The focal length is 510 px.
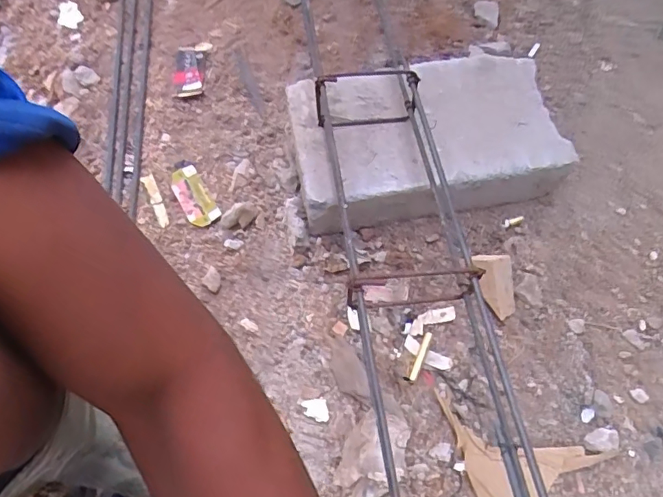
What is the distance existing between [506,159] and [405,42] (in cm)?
31.6

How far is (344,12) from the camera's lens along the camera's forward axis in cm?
81.6

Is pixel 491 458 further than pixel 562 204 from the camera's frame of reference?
No

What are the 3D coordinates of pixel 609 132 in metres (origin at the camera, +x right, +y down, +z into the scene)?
(0.362, -0.151, 0.662)

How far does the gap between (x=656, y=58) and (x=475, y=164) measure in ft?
1.080

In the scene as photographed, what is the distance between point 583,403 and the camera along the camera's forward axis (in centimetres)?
52.9

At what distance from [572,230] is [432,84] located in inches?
9.62

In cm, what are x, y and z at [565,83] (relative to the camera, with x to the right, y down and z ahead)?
(32.0, -22.6, 69.7)

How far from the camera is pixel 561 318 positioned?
22.42 inches

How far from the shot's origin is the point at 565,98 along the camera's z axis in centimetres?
69.3

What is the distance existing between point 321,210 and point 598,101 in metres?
0.401

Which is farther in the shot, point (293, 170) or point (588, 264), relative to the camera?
point (293, 170)

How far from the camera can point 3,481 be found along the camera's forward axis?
0.236 metres

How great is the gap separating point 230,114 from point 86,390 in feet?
1.870

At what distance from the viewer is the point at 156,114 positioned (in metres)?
0.737

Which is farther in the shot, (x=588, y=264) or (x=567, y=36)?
(x=567, y=36)

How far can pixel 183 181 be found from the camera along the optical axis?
0.685 meters

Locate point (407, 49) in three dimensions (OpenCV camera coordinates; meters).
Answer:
(0.119, -0.311, 0.796)

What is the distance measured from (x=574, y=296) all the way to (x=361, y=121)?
1.050 ft

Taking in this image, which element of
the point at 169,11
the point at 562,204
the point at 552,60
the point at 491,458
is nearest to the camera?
the point at 491,458

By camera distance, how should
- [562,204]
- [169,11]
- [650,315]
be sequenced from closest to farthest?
1. [650,315]
2. [562,204]
3. [169,11]

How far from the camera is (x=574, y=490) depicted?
1.607 feet

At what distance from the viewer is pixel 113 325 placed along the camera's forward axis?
20.0cm
